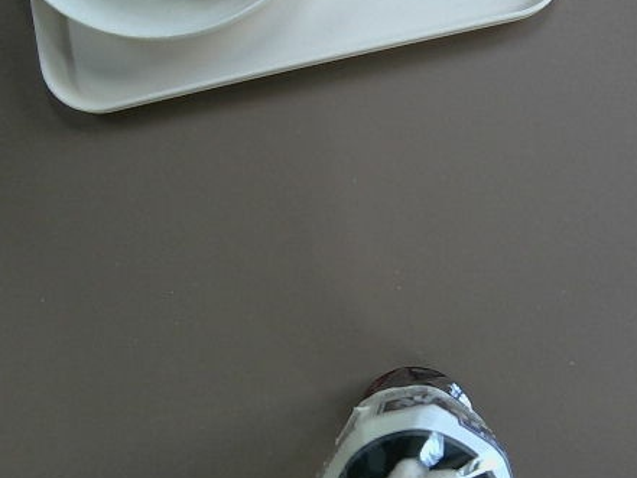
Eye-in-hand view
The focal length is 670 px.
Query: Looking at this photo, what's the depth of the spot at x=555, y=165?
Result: Roughly 365 millimetres from the viewpoint.
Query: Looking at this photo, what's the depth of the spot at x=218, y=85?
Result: Roughly 399 millimetres from the viewpoint.
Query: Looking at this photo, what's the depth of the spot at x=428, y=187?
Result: Roughly 374 millimetres from the viewpoint.
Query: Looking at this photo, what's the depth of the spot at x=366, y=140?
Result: Roughly 382 millimetres from the viewpoint.
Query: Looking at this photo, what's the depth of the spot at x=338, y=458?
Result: Roughly 192 millimetres from the viewpoint.
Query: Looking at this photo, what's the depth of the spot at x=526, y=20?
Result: Roughly 377 millimetres from the viewpoint.
